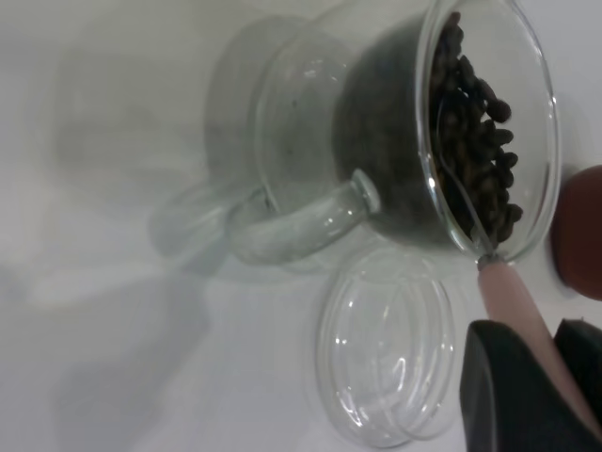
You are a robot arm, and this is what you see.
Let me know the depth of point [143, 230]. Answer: 184 mm.
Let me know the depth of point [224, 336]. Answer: 205 mm.
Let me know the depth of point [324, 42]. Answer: 246 mm.
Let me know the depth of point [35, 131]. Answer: 162 mm.
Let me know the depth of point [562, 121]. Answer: 415 mm.
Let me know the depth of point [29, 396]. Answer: 159 mm.
